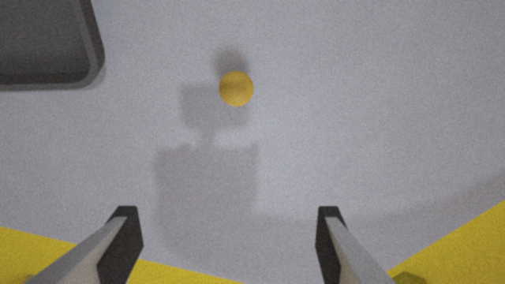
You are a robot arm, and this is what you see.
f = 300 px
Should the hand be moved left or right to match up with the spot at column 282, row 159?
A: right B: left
A: right
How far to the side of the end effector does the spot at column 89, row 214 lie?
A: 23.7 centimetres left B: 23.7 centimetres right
A: 23.7 centimetres left
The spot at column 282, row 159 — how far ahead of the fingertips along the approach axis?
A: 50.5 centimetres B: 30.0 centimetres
B: 30.0 centimetres
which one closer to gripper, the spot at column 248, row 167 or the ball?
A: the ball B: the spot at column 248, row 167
A: the ball
